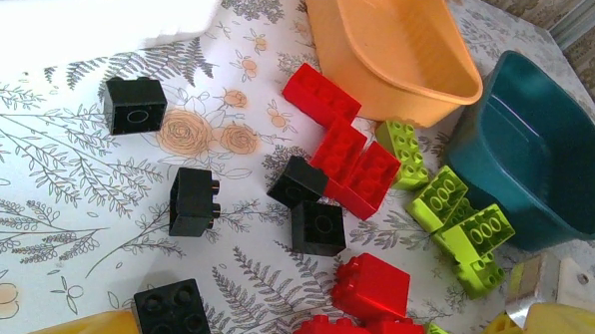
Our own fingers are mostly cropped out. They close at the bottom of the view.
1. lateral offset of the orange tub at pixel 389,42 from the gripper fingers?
Right by 8 cm
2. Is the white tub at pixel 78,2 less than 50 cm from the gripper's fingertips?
Yep
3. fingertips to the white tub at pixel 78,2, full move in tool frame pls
Left by 13 cm, up by 7 cm and forward by 16 cm
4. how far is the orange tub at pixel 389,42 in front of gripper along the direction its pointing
Approximately 42 cm
